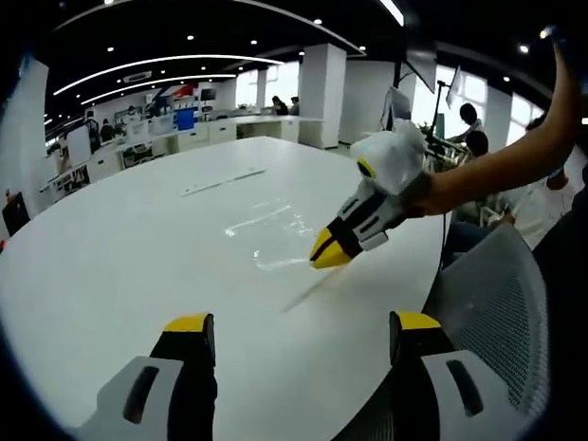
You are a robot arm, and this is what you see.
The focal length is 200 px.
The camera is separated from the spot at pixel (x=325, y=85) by 378.1 cm.
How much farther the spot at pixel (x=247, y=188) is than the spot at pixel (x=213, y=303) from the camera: 31.1 cm.
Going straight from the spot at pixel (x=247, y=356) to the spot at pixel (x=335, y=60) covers 530.8 cm.
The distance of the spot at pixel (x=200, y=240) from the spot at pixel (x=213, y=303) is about 14.8 cm.
